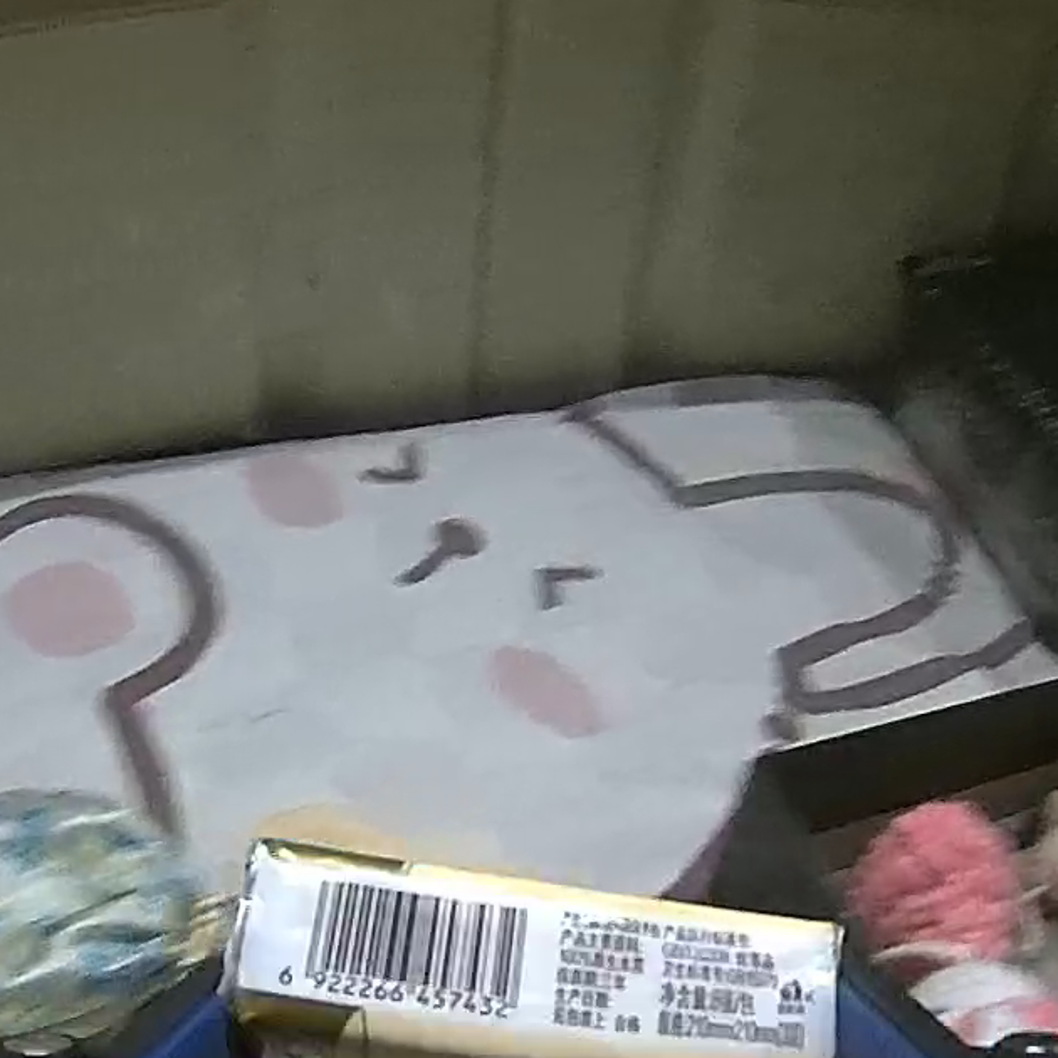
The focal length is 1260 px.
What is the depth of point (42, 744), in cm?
39.3
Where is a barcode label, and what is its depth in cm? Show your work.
Pixel: (434, 949)
Edges: (315, 929), (522, 962)
Size in pixels = sqrt((522 - 315)**2 + (962 - 929)**2) = 210 px
Real size ~ 2.4 cm
Depth = focal length * real size / size in pixels = 1260 * 2.4 / 210 = 14.4 cm
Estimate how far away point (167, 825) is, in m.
0.378
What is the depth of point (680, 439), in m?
0.527
